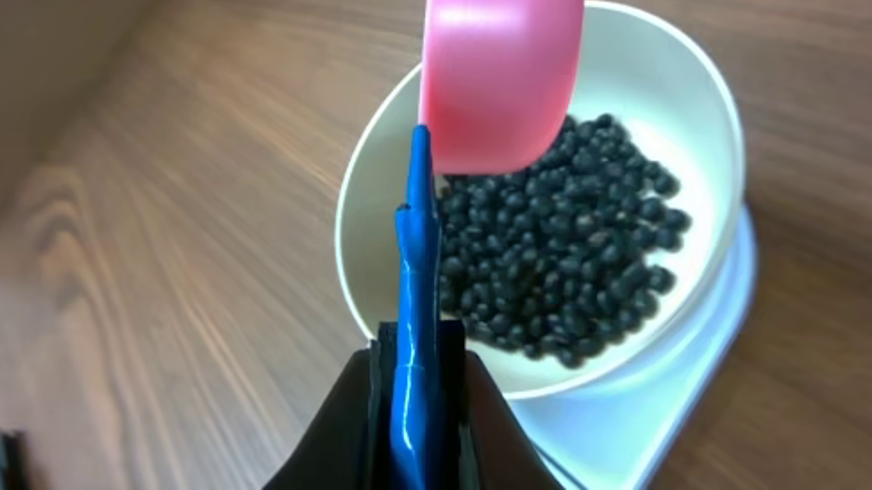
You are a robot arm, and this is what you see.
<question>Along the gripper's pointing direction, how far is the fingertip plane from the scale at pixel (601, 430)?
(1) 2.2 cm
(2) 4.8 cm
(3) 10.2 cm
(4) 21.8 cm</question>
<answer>(3) 10.2 cm</answer>
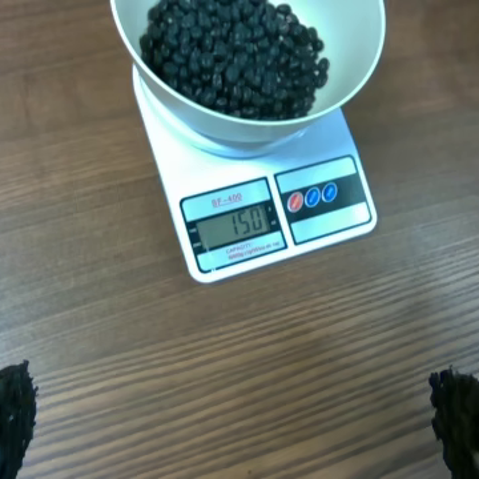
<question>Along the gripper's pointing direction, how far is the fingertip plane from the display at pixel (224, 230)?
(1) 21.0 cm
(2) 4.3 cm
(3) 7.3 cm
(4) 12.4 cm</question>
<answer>(1) 21.0 cm</answer>
